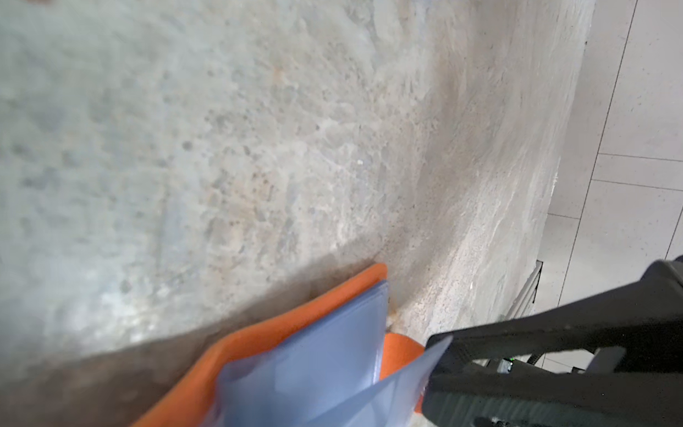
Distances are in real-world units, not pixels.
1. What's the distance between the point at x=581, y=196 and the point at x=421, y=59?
57.9 centimeters
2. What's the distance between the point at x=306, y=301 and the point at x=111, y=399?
4.8 centimeters
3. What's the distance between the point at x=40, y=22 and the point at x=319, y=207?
6.1 centimeters
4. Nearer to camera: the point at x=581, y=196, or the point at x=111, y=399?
the point at x=111, y=399
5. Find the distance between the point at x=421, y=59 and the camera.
13.1 centimeters
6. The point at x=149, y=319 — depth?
6.4 centimeters
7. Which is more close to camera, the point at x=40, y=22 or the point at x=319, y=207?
the point at x=40, y=22
